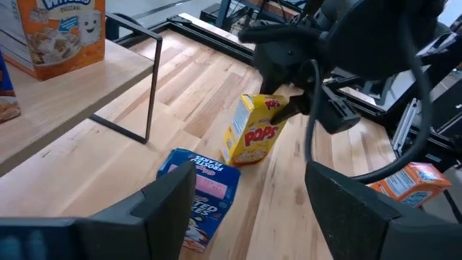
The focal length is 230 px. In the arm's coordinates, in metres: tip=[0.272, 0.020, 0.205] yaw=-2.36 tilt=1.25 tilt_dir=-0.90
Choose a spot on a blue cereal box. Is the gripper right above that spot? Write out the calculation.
Blue cereal box: at (217, 177)
Spot straight below the gripper: below the picture
Gap right in the picture: about 0.003 m
Gap up in the picture: about 0.068 m
Picture right, in the arm's axes = (cos(yaw), sin(yaw)) = (cos(-2.36), sin(-2.36)) = (-0.710, -0.704)
Picture up, in the arm's axes = (-sin(yaw), cos(yaw)) = (0.704, -0.710)
Move = gap right * picture right + gap up * picture up = 0.003 * (-0.710, -0.704) + 0.068 * (0.704, -0.710) = (0.046, -0.050) m
Target = tip + move = (0.272, 0.020) + (0.046, -0.050) = (0.318, -0.030) m
Length of the move = sqrt(0.046^2 + (-0.050)^2) = 0.068 m
Lined up (within 0.02 m)? 0.068 >= 0.02, so no
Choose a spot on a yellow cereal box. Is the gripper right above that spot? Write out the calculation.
Yellow cereal box: at (250, 136)
Spot straight below the gripper: below the picture
Gap right in the picture: about 0.059 m
Gap up in the picture: about 0.195 m
Picture right, in the arm's axes = (cos(yaw), sin(yaw)) = (cos(-2.36), sin(-2.36)) = (-0.710, -0.704)
Picture up, in the arm's axes = (-sin(yaw), cos(yaw)) = (0.704, -0.710)
Move = gap right * picture right + gap up * picture up = 0.059 * (-0.710, -0.704) + 0.195 * (0.704, -0.710) = (0.095, -0.180) m
Target = tip + move = (0.272, 0.020) + (0.095, -0.180) = (0.367, -0.160) m
Length of the move = sqrt(0.095^2 + (-0.180)^2) = 0.204 m
Lined up (within 0.02 m)? 0.204 >= 0.02, so no
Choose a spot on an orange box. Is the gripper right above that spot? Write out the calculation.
Orange box: at (417, 183)
Spot straight below the gripper: below the picture
Gap right in the picture: about 0.295 m
Gap up in the picture: about 0.137 m
Picture right, in the arm's axes = (cos(yaw), sin(yaw)) = (cos(-2.36), sin(-2.36)) = (-0.710, -0.704)
Picture up, in the arm's axes = (-sin(yaw), cos(yaw)) = (0.704, -0.710)
Move = gap right * picture right + gap up * picture up = 0.295 * (-0.710, -0.704) + 0.137 * (0.704, -0.710) = (-0.113, -0.305) m
Target = tip + move = (0.272, 0.020) + (-0.113, -0.305) = (0.159, -0.285) m
Length of the move = sqrt((-0.113)^2 + (-0.305)^2) = 0.325 m
Lined up (within 0.02 m)? 0.325 >= 0.02, so no
